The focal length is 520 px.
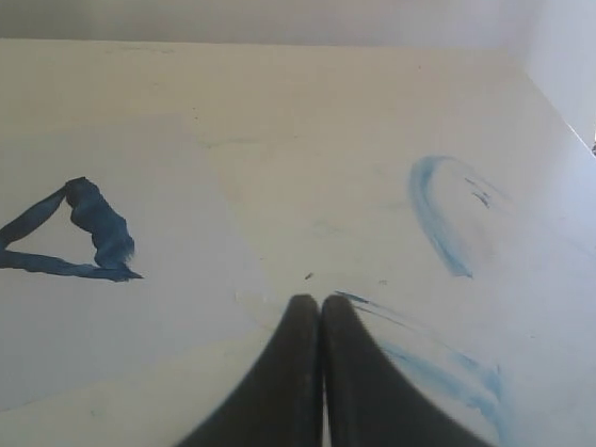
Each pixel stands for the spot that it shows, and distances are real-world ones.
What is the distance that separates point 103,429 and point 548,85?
770 mm

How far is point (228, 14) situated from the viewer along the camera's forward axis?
0.744 m

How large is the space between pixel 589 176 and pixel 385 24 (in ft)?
1.315

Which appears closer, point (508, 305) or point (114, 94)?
point (508, 305)

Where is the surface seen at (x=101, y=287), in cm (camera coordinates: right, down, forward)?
(-12.8, 4.1, 35.0)

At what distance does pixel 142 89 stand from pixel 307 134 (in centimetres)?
20.6

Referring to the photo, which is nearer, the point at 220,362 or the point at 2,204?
the point at 220,362

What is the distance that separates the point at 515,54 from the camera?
76.4 cm

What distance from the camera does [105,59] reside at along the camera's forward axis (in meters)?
0.648

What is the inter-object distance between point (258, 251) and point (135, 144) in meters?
0.191

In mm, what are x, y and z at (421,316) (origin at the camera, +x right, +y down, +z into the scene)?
(78, 59, 335)

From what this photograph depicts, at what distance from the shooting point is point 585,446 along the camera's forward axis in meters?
0.274

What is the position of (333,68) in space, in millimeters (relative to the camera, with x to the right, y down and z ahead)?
(43, -191, 638)

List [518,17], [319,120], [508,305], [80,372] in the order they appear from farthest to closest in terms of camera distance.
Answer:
[518,17] → [319,120] → [508,305] → [80,372]

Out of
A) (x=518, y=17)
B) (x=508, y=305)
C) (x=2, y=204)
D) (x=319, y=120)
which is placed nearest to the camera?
(x=508, y=305)

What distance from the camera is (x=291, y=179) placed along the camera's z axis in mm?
449

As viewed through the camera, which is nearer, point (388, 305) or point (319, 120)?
point (388, 305)

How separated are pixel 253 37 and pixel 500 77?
355mm

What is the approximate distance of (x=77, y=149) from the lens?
1.577 feet

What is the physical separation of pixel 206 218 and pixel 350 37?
472 millimetres

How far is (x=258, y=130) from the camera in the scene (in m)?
0.514

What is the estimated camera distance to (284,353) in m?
0.094

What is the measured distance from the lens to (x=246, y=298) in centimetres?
34.4
